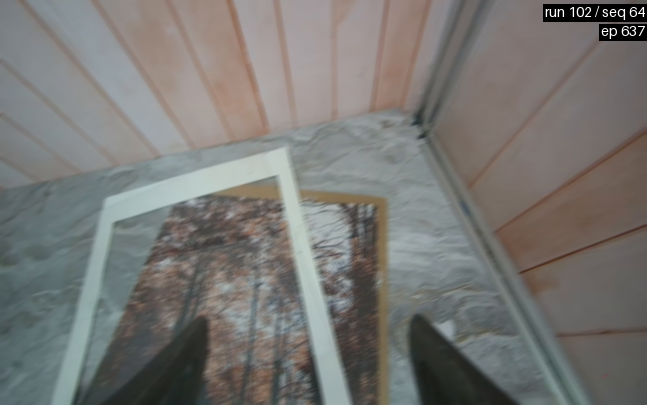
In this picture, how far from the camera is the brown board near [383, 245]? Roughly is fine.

28 cm

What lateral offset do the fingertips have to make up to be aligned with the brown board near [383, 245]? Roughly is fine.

10 cm to the right

